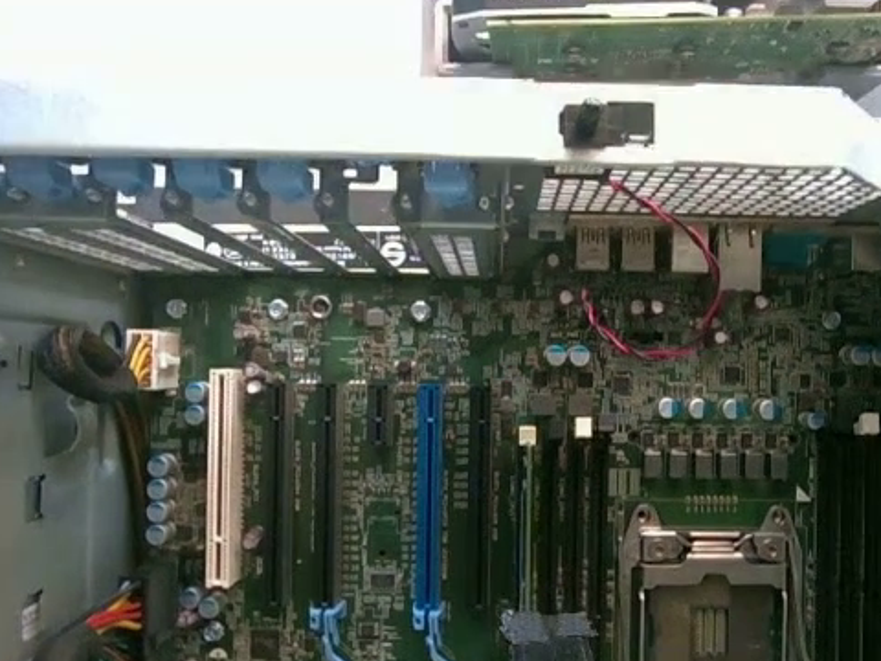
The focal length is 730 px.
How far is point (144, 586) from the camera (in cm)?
27.4
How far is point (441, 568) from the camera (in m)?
0.30
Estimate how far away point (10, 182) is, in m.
0.19
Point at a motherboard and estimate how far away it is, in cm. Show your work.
Position in the image: (415, 459)
Edge pixels: (152, 523), (815, 465)
Span in the image = sqrt((815 - 152)^2 + (523 - 465)^2) = 666 px
Physical span: about 27.3 cm
Depth = focal length * physical span / span in the image = 730 * 27.3 / 666 = 29.9 cm
